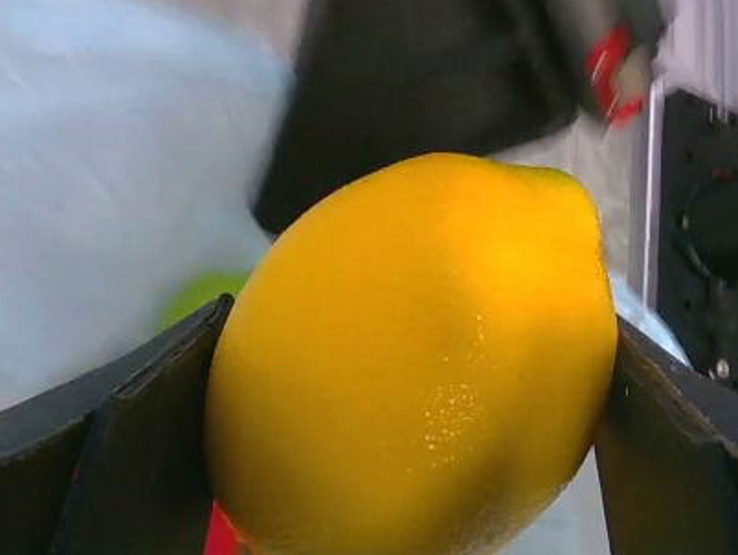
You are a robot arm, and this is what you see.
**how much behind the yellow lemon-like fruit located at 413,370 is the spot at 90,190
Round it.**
The gap is 21 centimetres.

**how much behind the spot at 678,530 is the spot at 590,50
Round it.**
The gap is 5 centimetres.

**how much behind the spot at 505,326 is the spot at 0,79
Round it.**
The gap is 21 centimetres.

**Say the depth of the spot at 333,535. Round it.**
The spot at 333,535 sits about 10 centimetres away.

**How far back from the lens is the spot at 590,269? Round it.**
I'd estimate 11 centimetres.

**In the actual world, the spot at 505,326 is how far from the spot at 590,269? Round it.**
Around 2 centimetres, point to point.

